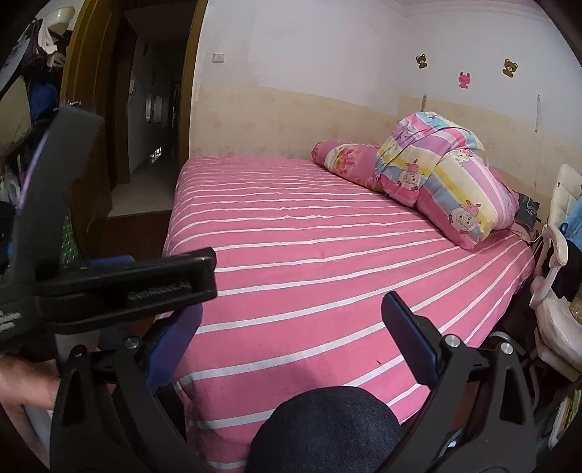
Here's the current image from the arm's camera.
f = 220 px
Query: please estimate depth for the point at <201, 54>
Result: 1.17 meters
Query: please estimate depth for the point at <193, 316>
Result: 0.10 meters
Query: please estimate depth for the bed located at <327, 255>
Result: 0.49 meters
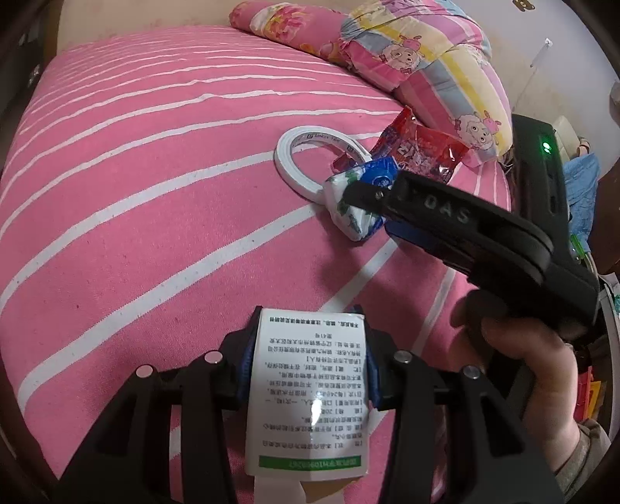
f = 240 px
Query: please estimate depth for the point at <471, 306>
Result: 0.11 meters
Query: please estimate depth for the point at <180, 306>
Result: 0.11 meters
Query: please estimate depth for the tissue pack located at <355, 223>
Result: 0.18 meters
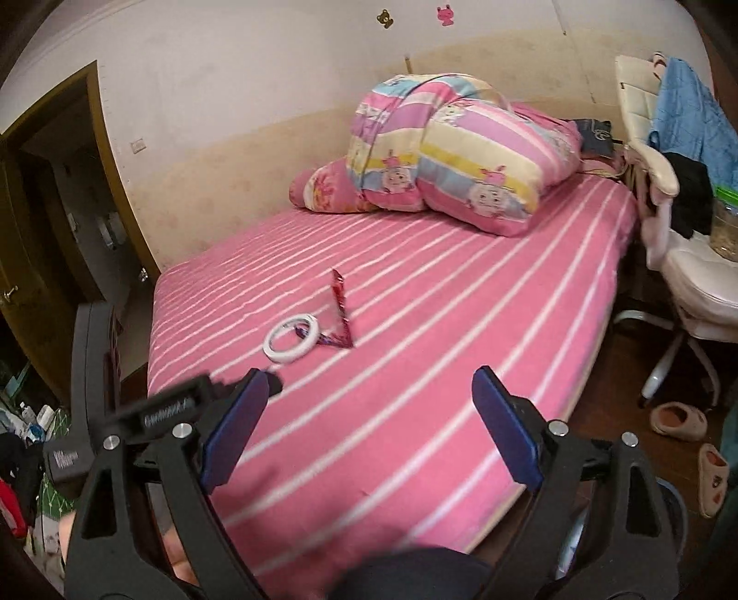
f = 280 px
Query: please estimate depth for the folded cartoon quilt located at <461, 153>
Result: 0.57 meters
Query: please estimate depth for the bed located at <461, 346>
Result: 0.36 meters
Query: please estimate depth for the pink bolster located at <323, 189>
Result: 1.09 meters
